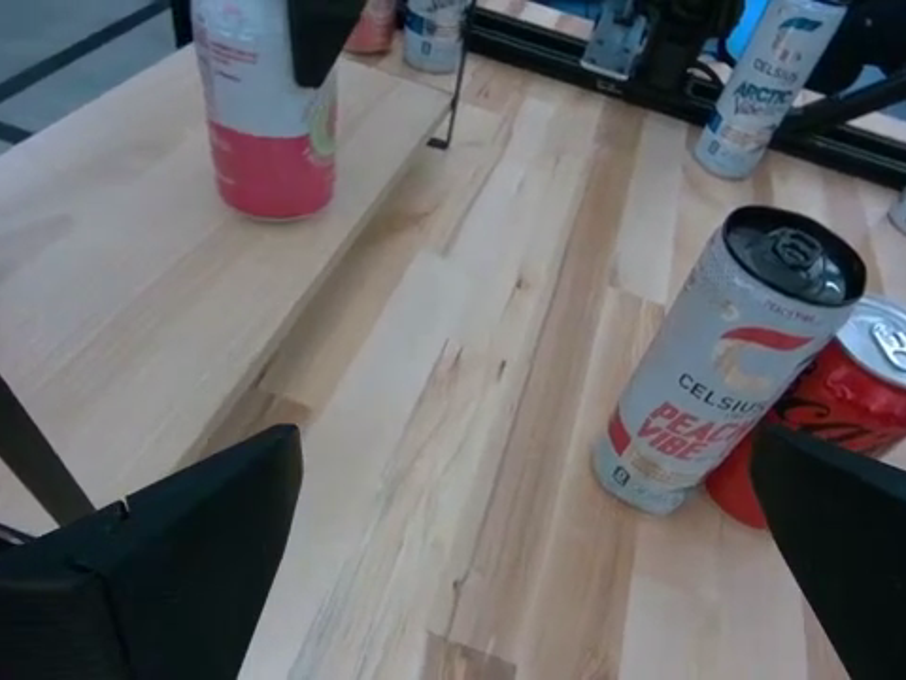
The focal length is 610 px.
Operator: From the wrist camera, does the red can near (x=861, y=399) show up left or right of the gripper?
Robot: right
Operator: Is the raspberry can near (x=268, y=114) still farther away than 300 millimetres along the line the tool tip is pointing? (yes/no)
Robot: No.
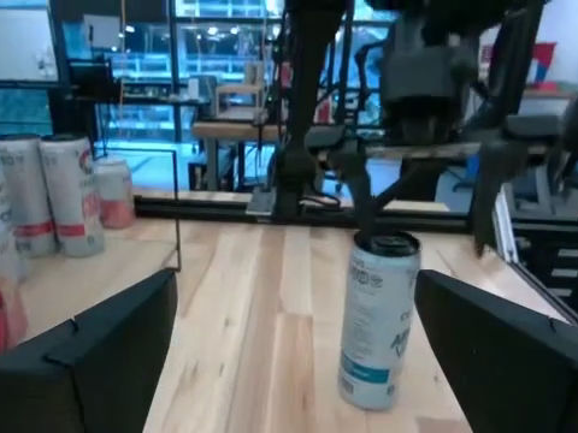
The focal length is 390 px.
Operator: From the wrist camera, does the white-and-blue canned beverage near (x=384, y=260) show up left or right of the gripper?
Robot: right
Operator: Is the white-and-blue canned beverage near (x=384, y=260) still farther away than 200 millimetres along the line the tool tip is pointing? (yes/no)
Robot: No.
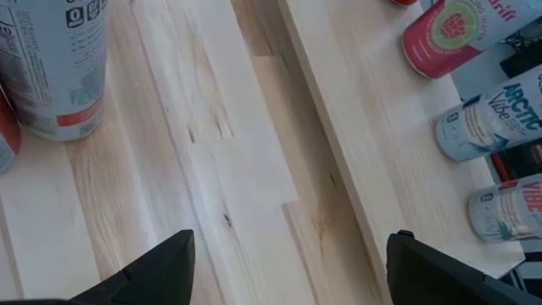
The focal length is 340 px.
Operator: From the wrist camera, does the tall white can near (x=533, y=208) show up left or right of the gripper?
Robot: right
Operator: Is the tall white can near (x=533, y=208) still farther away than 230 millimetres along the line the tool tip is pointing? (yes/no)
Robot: No.
